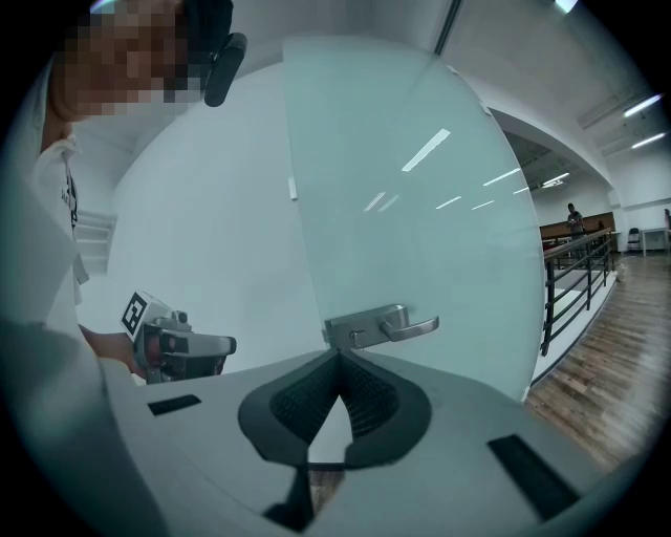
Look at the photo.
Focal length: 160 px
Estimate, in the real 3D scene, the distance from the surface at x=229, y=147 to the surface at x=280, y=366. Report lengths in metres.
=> Looks like 0.729 metres.
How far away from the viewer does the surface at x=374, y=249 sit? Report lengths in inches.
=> The depth is 12.8 inches.
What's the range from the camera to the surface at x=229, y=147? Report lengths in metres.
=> That's 0.434 metres.
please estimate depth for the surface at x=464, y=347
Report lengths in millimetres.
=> I'd say 341 millimetres.
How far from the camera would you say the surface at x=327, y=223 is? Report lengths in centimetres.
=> Maybe 32.0 centimetres.
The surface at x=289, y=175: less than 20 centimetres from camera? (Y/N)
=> N.
